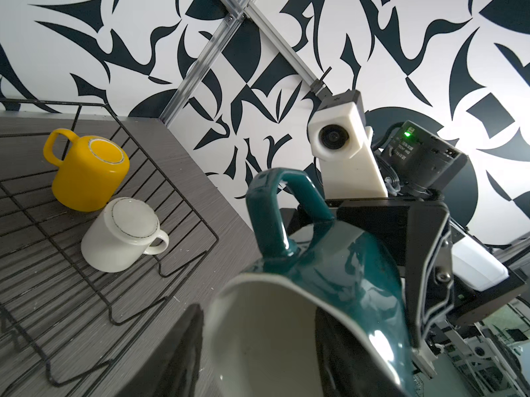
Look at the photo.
Along the gripper's own axes, the glossy teal ceramic mug seen at (x=344, y=268) is offset from the fingertips by 4 centimetres to the right, 2 centimetres up and 0 centimetres forward.
